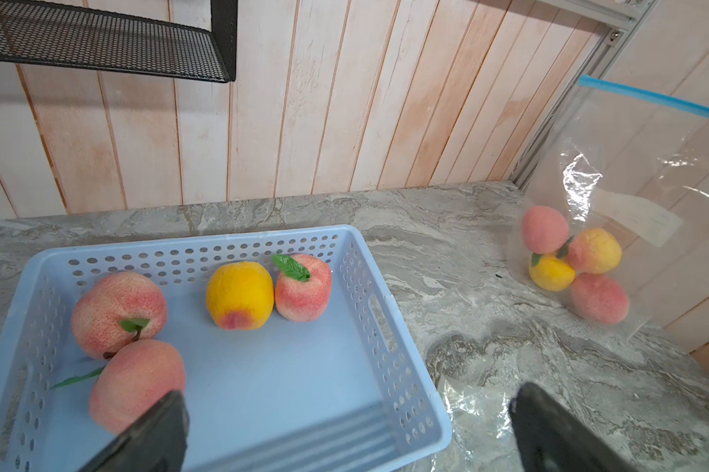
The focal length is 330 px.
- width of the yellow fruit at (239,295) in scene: 70 mm.
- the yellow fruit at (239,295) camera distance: 353 mm.
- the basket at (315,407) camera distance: 355 mm.
